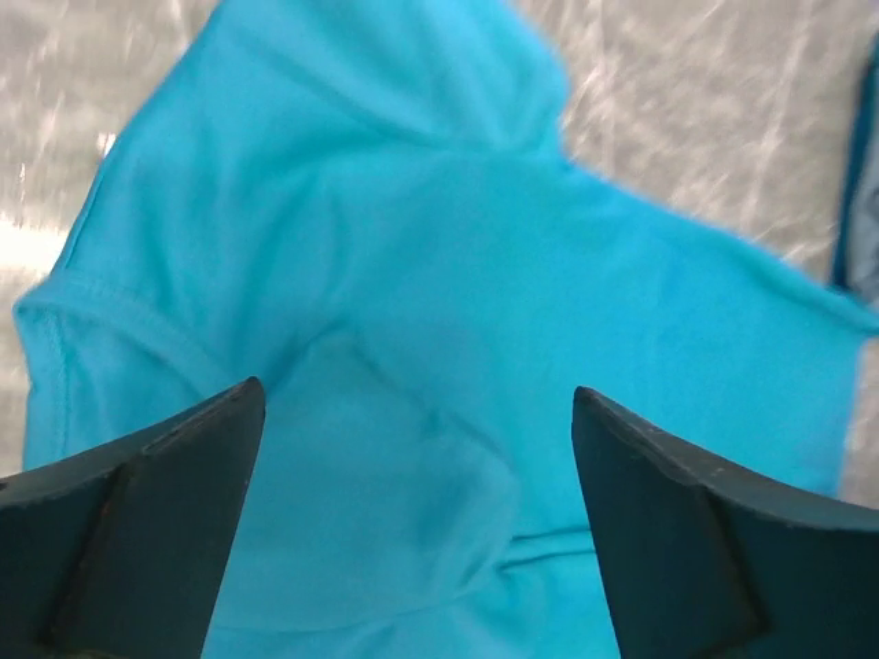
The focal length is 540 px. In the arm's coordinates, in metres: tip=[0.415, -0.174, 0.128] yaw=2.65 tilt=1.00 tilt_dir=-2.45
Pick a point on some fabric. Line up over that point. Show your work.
Fabric: pixel (344, 212)
Going straight down, the gripper lands at: (306, 374)
Gap right in the picture ~ 0.015 m
Gap up in the picture ~ 0.074 m
Picture right, in the arm's axes = (cos(yaw), sin(yaw)) = (cos(2.65), sin(2.65)) = (-0.882, 0.472)
Picture up, in the arm's axes = (-sin(yaw), cos(yaw)) = (-0.472, -0.882)
Move = gap right * picture right + gap up * picture up = 0.015 * (-0.882, 0.472) + 0.074 * (-0.472, -0.882) = (-0.048, -0.058) m
Target = tip + move = (0.415, -0.174) + (-0.048, -0.058) = (0.367, -0.232) m
Distance to move = sqrt((-0.048)**2 + (-0.058)**2) = 0.075 m
Lined up to begin with (within 0.02 m)? 0.075 >= 0.02, so no
